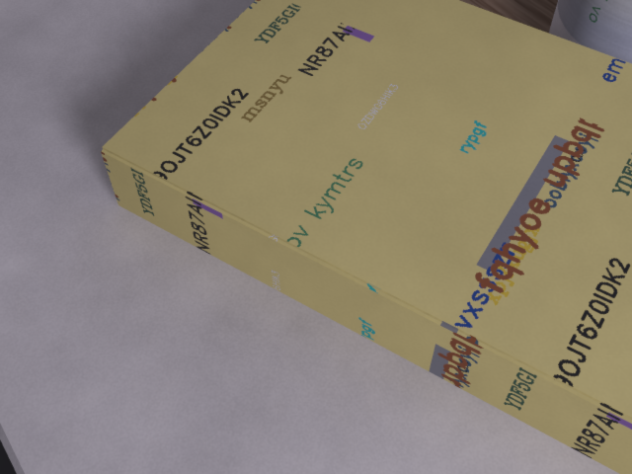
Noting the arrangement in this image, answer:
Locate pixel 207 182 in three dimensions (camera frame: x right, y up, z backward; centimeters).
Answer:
(-3.1, 1.6, -23.2)

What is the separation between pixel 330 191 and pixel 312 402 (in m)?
0.060

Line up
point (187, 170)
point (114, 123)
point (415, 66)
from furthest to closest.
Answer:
point (114, 123)
point (415, 66)
point (187, 170)

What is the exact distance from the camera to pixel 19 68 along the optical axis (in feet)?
0.989

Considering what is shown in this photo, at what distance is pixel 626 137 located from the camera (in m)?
0.242

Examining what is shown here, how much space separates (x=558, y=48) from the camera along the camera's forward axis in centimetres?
26.5

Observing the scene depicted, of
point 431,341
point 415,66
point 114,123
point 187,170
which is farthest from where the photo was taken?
point 114,123

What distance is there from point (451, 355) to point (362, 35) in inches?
4.59

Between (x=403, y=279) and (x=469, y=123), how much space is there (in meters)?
0.062

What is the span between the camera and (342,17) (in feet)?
0.904

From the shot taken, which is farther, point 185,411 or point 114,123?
point 114,123

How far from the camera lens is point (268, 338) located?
0.233 m

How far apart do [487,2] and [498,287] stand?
0.157m

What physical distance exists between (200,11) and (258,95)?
0.086 metres

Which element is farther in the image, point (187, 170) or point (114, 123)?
point (114, 123)

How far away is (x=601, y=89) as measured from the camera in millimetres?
254

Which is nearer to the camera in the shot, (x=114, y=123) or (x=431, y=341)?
(x=431, y=341)

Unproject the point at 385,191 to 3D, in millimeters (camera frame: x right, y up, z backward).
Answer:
(20, 13, -230)

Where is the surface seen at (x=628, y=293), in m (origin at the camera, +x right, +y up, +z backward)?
(0.082, -0.015, -0.209)

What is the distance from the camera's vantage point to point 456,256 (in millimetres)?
217

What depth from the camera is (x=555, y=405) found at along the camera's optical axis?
20.2cm

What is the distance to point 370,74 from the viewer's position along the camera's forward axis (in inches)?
10.18

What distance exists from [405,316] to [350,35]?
4.23 inches
